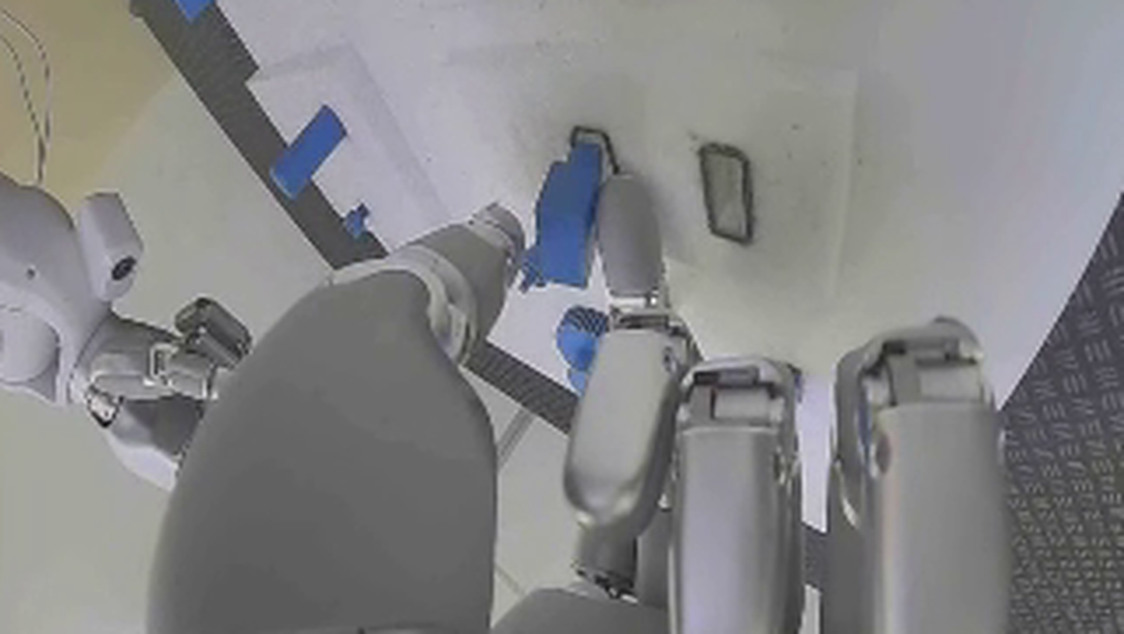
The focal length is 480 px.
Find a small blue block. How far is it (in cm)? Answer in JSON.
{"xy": [323, 134], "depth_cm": 19.3}
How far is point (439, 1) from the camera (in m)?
0.114
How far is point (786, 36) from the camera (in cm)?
7.4
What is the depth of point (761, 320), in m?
0.129
